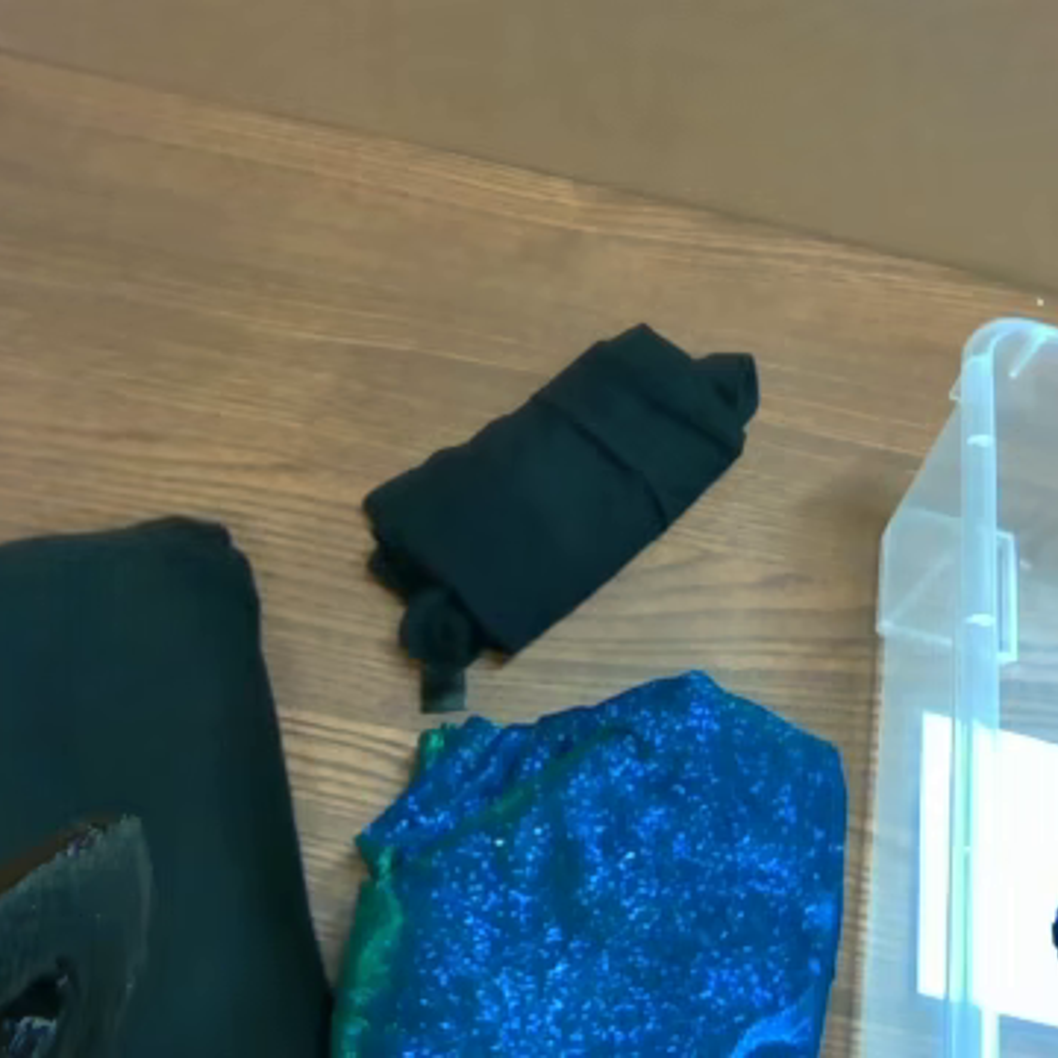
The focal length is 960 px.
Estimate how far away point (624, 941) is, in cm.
32.0
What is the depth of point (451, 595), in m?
0.41
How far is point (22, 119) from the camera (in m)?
0.57
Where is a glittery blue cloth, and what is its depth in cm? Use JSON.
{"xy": [601, 906], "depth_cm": 32.3}
